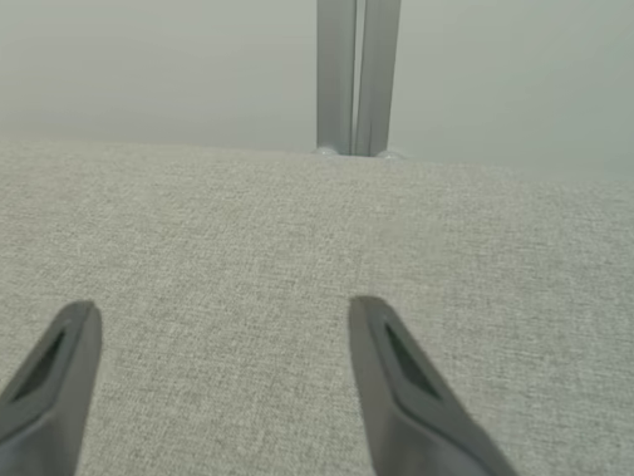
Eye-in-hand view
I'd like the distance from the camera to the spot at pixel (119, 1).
25.4 in
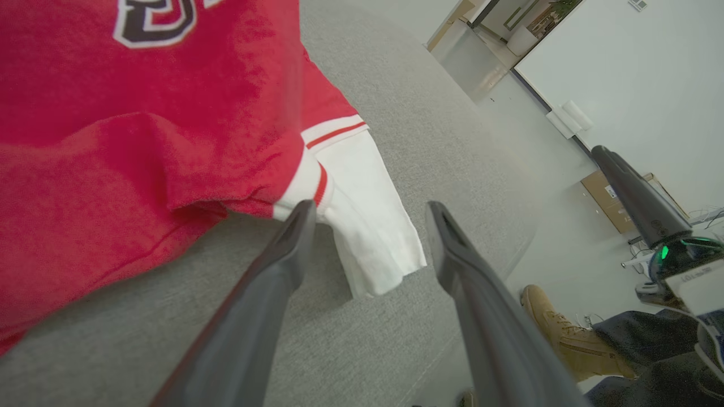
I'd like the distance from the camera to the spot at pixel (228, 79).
4.5 in
